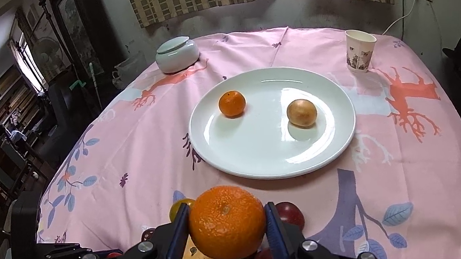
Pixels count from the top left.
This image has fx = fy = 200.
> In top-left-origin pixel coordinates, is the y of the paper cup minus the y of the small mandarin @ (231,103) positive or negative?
negative
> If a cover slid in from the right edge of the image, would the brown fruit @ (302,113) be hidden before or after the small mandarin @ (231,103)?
before
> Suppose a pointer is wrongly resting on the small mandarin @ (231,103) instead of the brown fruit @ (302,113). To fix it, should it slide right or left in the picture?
right
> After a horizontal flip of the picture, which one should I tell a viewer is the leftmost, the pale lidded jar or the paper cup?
the paper cup
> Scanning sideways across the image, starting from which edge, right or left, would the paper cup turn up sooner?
right
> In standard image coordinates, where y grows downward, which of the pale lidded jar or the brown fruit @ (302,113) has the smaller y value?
the pale lidded jar
